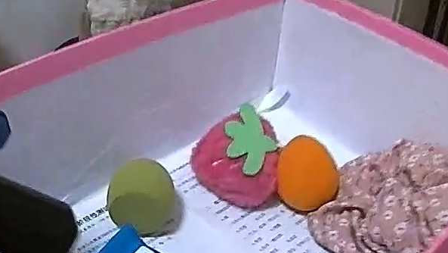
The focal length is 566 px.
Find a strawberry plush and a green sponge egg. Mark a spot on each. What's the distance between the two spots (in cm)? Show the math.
Strawberry plush: pixel (239, 156), depth ~ 33.9 cm
Green sponge egg: pixel (141, 198), depth ~ 31.9 cm
Difference in the image plane ~ 6.1 cm
Depth difference = 33.9 - 31.9 = 2.0 cm
Total distance = sqrt(difference in the image plane**2 + depth difference**2) = sqrt(6.1**2 + 2.0**2) = 6.4 cm
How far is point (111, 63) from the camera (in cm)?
31.3
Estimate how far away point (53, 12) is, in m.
1.482
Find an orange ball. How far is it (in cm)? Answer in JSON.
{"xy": [308, 173], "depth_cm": 33.8}
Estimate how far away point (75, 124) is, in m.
0.313
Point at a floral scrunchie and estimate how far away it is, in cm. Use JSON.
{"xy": [390, 201], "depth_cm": 29.9}
